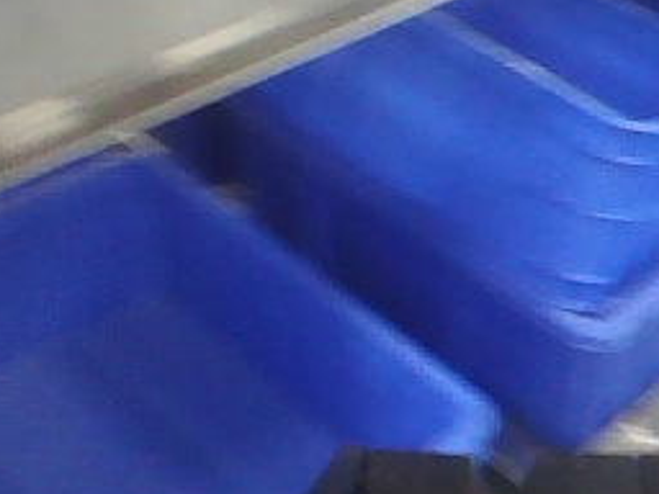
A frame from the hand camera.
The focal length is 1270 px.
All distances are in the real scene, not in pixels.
Compute the norm of the vector from the spot at (616,348) to the spot at (60,448).
=> I'd say 45.9 cm.
Compute the norm of the vector from the spot at (96,436) to the spot at (75,63).
=> I'd say 52.8 cm.
Compute the norm of the vector from the spot at (377,153) to the spot at (42,137).
=> I'd say 51.2 cm.
Tell me if the spot at (42,137) is nearer to the camera than 100 cm. Write 1 for yes and 0 for no.
=> 1
